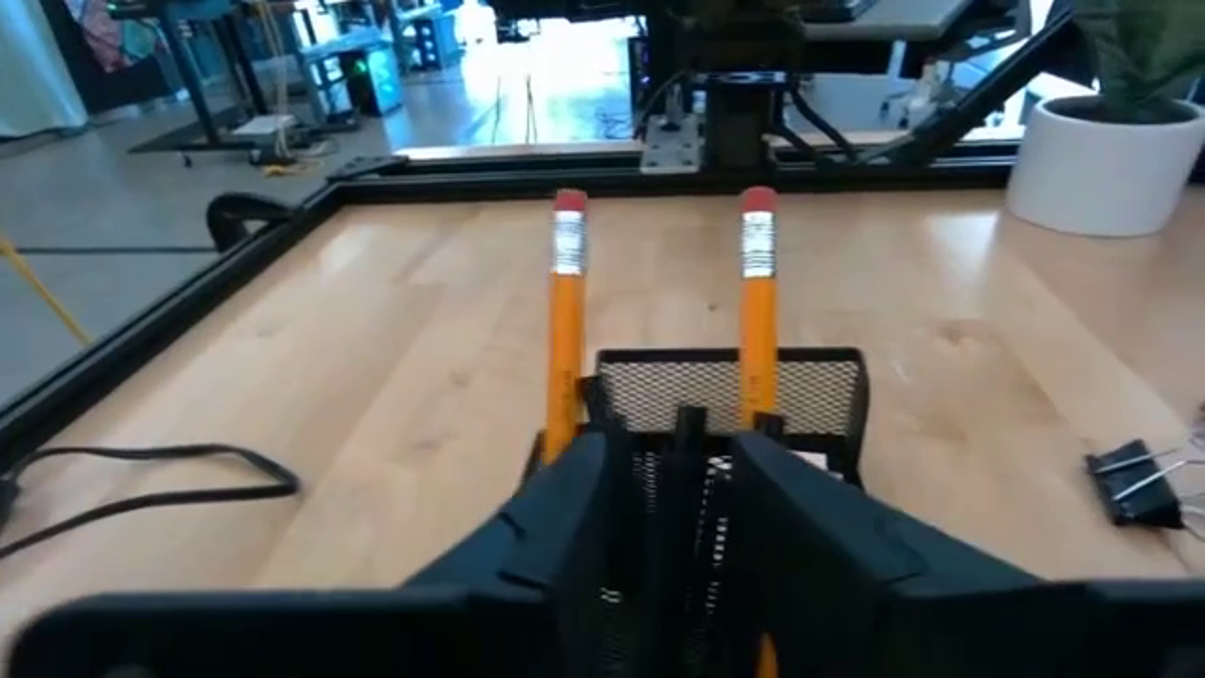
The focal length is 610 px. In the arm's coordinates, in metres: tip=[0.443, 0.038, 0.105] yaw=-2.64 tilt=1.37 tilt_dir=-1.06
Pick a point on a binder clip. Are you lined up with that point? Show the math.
Binder clip: pixel (1140, 500)
Where the gripper would land if lowered vertically: (663, 496)
Error right in the picture ~ 0.176 m
Error up in the picture ~ 0.073 m
Picture right, in the arm's axes = (cos(yaw), sin(yaw)) = (cos(-2.64), sin(-2.64)) = (-0.877, -0.481)
Picture up, in the arm's axes = (-sin(yaw), cos(yaw)) = (0.481, -0.877)
Move = error right * picture right + error up * picture up = 0.176 * (-0.877, -0.481) + 0.073 * (0.481, -0.877) = (-0.119, -0.149) m
Goal = tip + move = (0.443, 0.038) + (-0.119, -0.149) = (0.324, -0.111) m
Length of the move = sqrt((-0.119)**2 + (-0.149)**2) = 0.191 m
Lined up (within 0.02 m)? 0.191 >= 0.02, so no
